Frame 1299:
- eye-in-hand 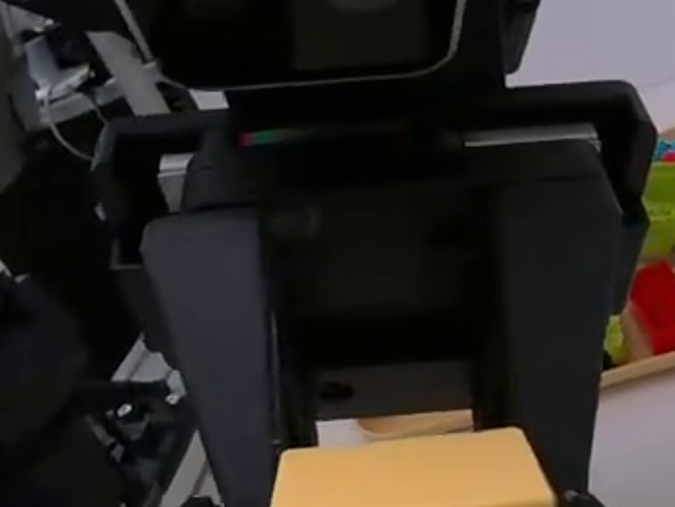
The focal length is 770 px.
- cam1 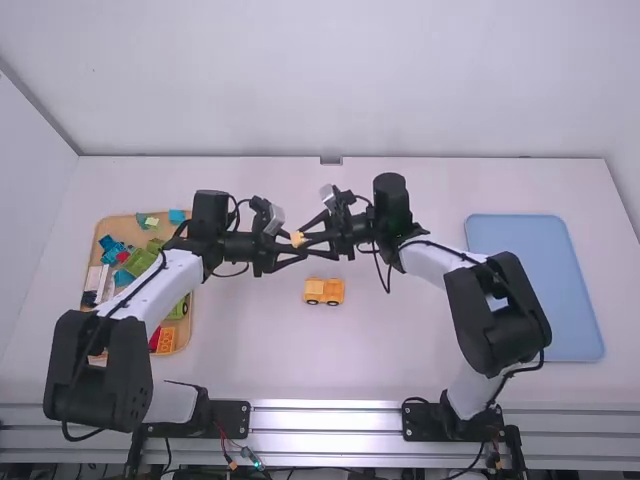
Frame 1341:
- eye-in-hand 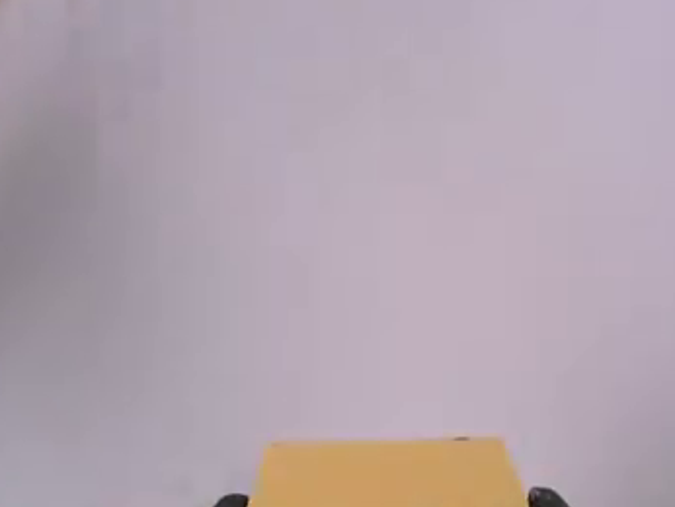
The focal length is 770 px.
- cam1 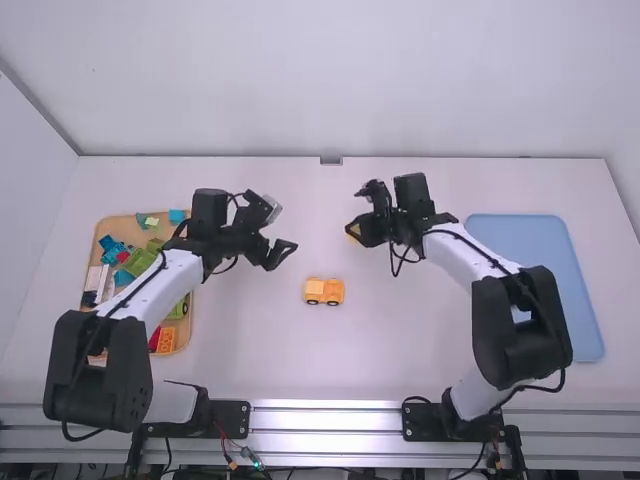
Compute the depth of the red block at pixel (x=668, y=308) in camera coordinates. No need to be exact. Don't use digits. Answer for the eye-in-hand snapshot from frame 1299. forty-one centimetres
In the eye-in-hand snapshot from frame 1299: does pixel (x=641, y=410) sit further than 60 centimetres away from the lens no
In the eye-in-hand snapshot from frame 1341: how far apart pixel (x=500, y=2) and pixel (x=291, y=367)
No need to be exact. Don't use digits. fourteen centimetres
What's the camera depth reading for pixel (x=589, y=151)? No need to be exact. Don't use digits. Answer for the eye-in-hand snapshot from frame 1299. thirteen centimetres
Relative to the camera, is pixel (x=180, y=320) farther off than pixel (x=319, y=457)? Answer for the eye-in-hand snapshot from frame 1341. yes
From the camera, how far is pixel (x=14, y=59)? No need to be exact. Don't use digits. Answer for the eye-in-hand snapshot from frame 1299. ninety-nine centimetres
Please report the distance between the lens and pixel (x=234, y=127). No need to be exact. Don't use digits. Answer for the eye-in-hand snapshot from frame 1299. fourteen centimetres
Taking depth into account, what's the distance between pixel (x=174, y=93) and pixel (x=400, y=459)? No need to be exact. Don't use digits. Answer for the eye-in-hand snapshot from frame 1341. twenty-six centimetres
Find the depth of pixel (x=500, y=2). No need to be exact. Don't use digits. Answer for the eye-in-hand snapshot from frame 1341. twenty-six centimetres
